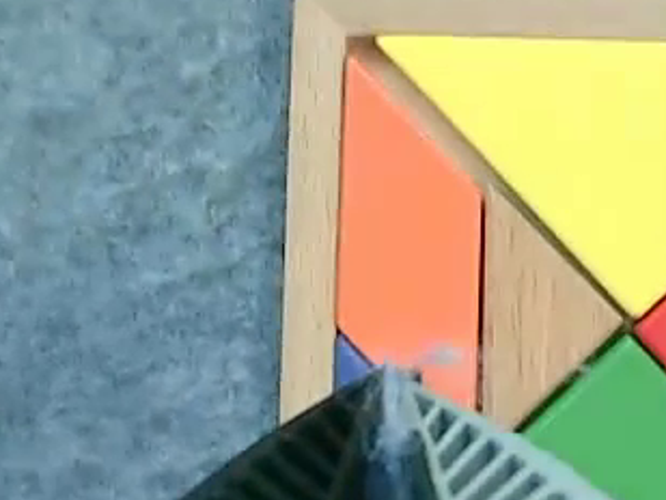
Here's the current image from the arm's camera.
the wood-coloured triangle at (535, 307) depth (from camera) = 17 cm
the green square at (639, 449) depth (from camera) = 17 cm
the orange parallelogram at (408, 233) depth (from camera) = 18 cm
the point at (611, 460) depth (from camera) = 17 cm
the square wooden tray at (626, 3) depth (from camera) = 17 cm
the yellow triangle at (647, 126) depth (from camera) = 17 cm
